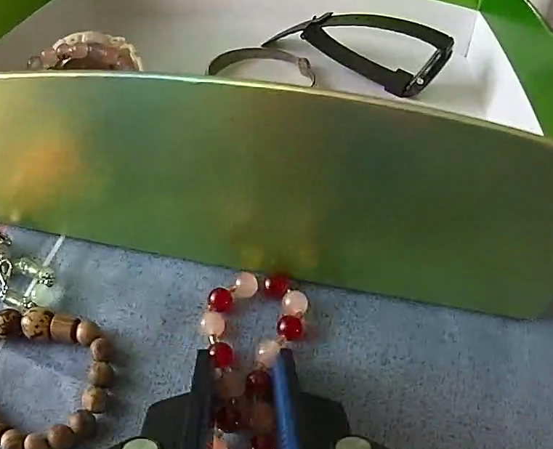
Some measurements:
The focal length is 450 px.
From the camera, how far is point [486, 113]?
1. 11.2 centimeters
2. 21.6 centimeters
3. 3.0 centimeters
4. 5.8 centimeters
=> 2
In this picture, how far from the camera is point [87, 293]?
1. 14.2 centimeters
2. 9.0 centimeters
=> 1
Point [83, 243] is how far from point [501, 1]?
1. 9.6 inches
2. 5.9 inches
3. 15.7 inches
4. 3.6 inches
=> 1
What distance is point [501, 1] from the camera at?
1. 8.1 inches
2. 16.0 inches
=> 1
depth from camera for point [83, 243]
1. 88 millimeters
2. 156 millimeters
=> 2
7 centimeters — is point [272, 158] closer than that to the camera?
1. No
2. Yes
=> 1
